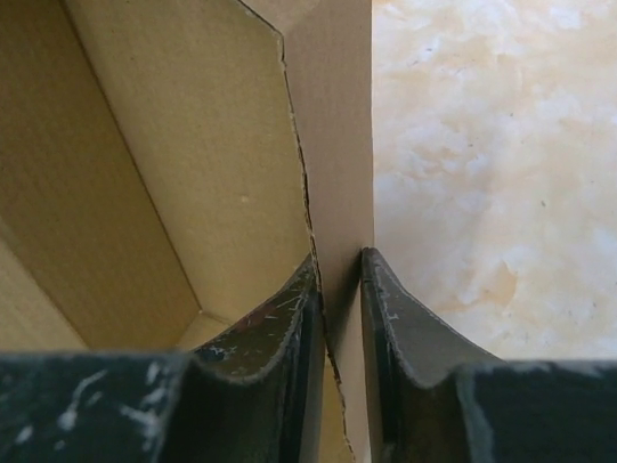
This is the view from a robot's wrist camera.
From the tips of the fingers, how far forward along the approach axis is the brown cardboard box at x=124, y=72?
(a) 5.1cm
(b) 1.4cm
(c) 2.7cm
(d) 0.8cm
a
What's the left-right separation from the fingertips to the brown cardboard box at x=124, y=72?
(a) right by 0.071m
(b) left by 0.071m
b
